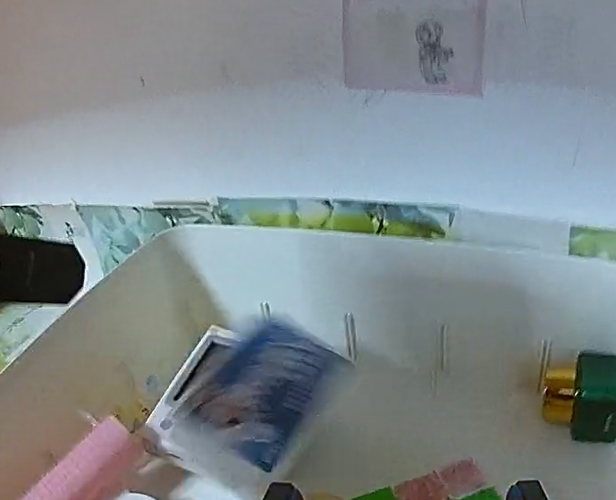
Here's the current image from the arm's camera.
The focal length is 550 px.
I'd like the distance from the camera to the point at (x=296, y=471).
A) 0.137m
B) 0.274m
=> B
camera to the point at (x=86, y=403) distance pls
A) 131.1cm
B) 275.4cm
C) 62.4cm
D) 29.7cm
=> D
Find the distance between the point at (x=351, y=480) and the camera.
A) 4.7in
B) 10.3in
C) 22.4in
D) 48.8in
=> B
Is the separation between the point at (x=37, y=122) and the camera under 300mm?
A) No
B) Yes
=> A
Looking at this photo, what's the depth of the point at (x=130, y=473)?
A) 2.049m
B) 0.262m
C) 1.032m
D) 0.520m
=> B
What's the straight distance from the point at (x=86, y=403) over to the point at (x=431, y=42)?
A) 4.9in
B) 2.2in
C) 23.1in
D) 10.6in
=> D
